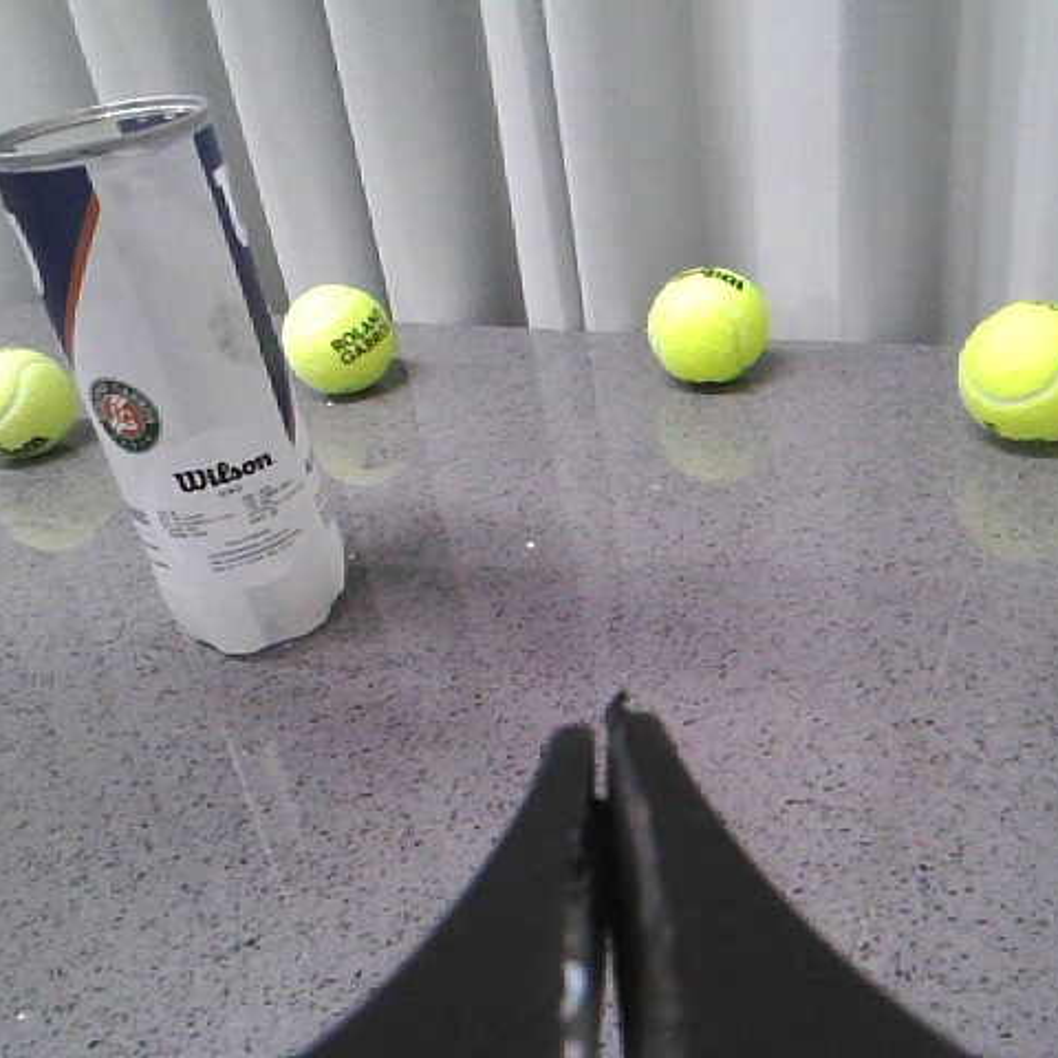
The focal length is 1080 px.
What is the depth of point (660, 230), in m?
0.685
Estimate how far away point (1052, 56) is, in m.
0.553
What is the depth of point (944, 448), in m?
0.538
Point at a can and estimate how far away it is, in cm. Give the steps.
Position in the image: (117, 197)
Opposite edges: (86, 404), (279, 345)
Apparent size = sqrt((279 - 86)^2 + (404 - 345)^2) = 202 px
True size: about 6.9 cm
Depth = focal length * true size / apparent size = 1080 * 6.9 / 202 = 36.9 cm
